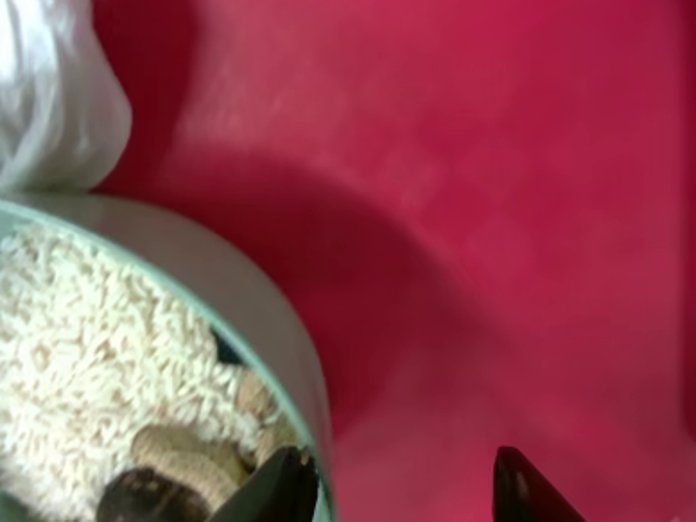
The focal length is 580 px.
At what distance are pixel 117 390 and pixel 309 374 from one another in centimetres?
4.8

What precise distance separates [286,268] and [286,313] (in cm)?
1.2

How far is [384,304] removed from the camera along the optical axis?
0.133 meters

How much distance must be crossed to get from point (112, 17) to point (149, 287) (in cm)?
5.7

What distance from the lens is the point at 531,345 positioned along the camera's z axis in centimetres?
13.0

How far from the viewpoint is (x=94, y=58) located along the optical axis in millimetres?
106

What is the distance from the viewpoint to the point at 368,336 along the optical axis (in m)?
0.137

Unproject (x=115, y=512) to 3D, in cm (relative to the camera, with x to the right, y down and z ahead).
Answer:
(-5.1, 5.6, 13.4)

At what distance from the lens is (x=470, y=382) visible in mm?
136

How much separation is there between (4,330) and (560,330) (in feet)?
0.424

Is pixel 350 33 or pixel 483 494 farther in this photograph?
pixel 483 494

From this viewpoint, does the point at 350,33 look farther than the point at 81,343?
No

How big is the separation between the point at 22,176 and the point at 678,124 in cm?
12.3

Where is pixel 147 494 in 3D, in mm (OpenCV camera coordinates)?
(-44, 52, 132)

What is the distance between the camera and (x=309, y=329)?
13.9 centimetres

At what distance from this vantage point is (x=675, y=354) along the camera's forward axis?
12.4 centimetres

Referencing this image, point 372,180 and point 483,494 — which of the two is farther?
point 483,494

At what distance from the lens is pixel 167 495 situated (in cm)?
13.1

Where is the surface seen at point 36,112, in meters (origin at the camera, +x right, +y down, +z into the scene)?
(-0.052, -0.025, 0.104)

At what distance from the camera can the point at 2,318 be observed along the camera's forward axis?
14.4 cm

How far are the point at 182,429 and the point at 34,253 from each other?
0.172 feet
